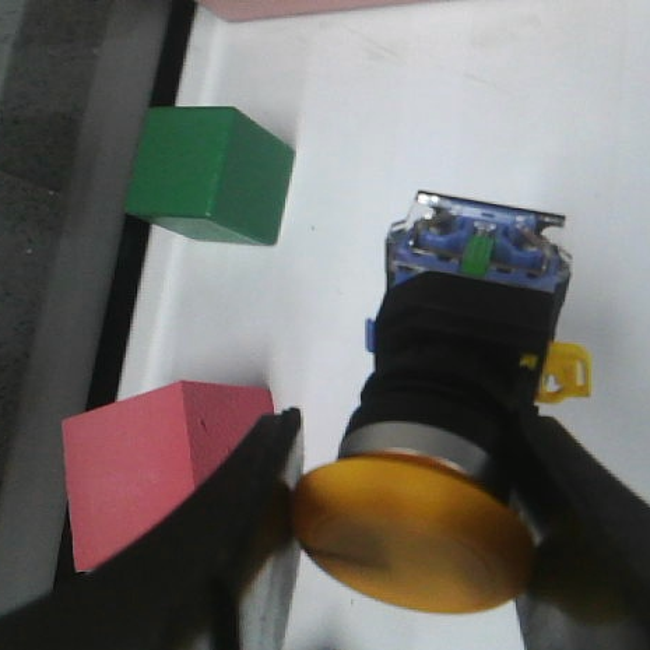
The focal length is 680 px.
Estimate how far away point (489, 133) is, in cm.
29.2
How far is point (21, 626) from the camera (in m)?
0.060
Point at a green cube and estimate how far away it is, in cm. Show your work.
Pixel: (213, 174)
Edge pixels: (137, 156), (287, 189)
Size in pixels = sqrt((287 - 137)^2 + (189 - 156)^2) = 154 px
Real size: about 6.6 cm
Depth = focal length * real size / size in pixels = 680 * 6.6 / 154 = 29.1 cm
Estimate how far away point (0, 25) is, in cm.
28.5
